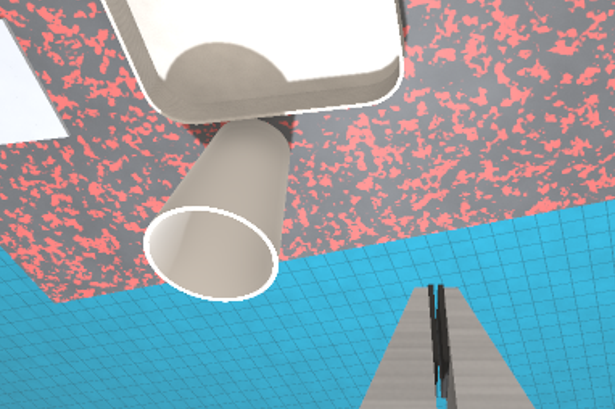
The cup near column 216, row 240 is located 31.3 centimetres from the end effector's fingertips.
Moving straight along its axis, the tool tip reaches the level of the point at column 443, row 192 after 27.2 centimetres.
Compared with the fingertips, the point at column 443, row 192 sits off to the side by 3.2 centimetres to the right.
